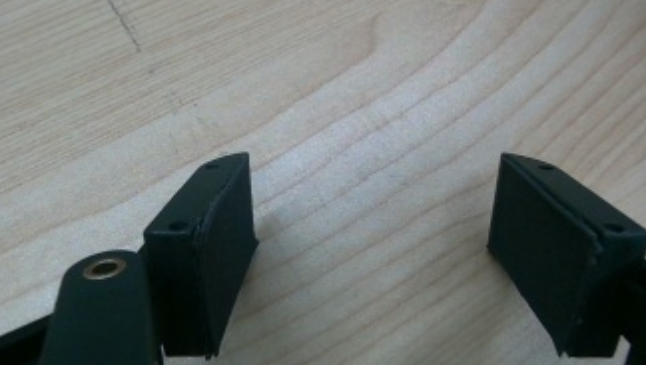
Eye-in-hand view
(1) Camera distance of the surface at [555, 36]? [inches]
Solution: 5.4
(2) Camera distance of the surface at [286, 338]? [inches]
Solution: 3.8
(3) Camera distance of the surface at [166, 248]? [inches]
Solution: 2.6
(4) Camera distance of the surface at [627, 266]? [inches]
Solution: 2.3
